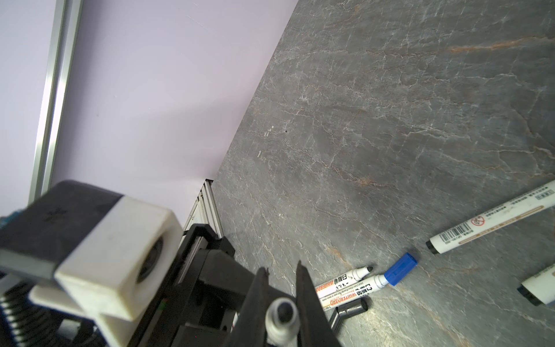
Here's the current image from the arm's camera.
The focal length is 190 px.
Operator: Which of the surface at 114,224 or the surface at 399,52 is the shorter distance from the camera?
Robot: The surface at 114,224.
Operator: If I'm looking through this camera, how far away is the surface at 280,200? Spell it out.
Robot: Thirty-eight centimetres.
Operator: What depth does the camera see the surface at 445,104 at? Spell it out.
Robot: Twenty-one centimetres.
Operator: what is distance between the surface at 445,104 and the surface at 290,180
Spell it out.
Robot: Twenty-four centimetres.
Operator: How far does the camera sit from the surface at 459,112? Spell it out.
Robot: Twenty centimetres.
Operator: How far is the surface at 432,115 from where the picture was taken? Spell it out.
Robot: Twenty-two centimetres.
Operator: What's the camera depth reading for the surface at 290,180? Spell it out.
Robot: Thirty-seven centimetres.
